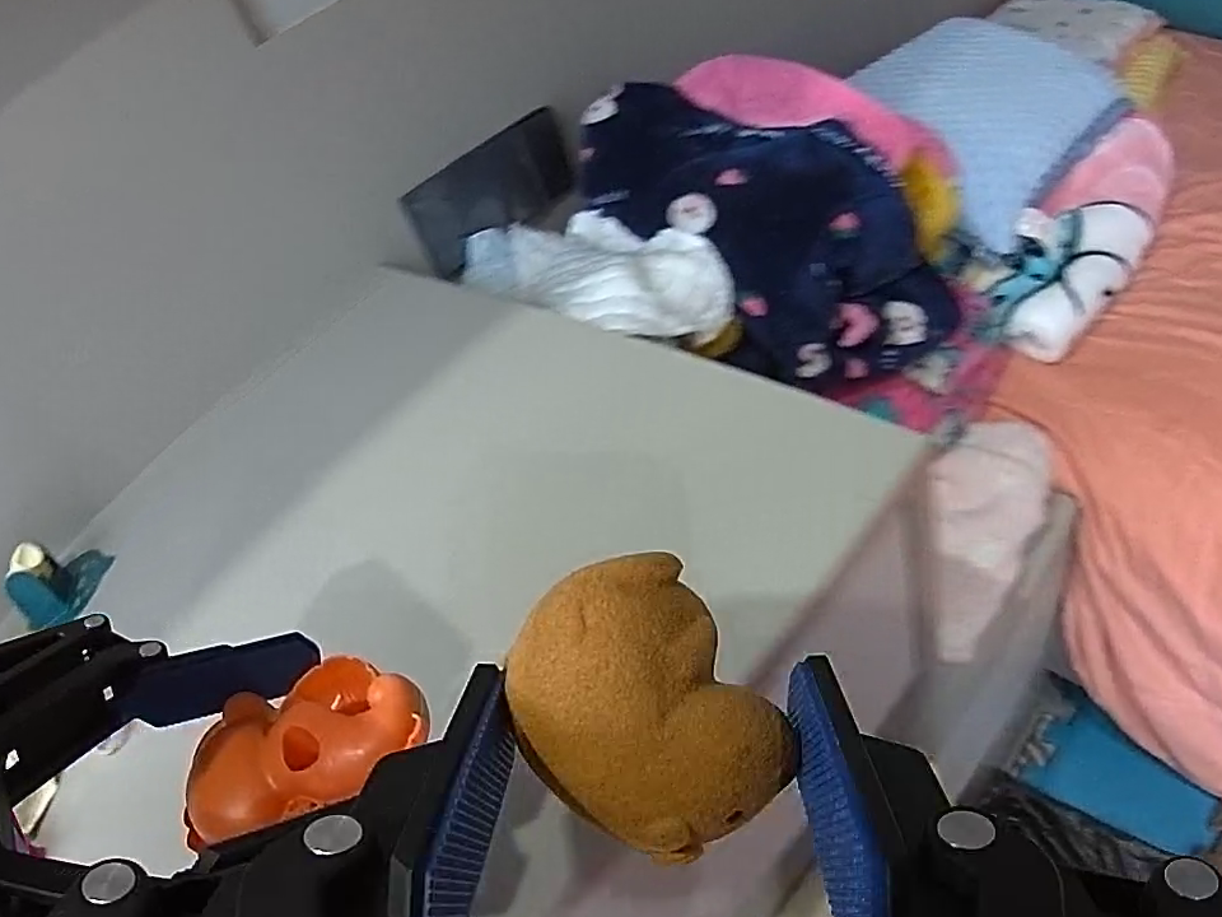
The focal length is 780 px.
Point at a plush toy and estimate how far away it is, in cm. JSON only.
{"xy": [667, 755], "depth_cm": 10.1}
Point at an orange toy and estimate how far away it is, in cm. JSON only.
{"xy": [301, 755], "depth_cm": 15.5}
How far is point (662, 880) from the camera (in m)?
0.272
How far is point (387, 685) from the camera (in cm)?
16.4
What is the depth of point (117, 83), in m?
0.399
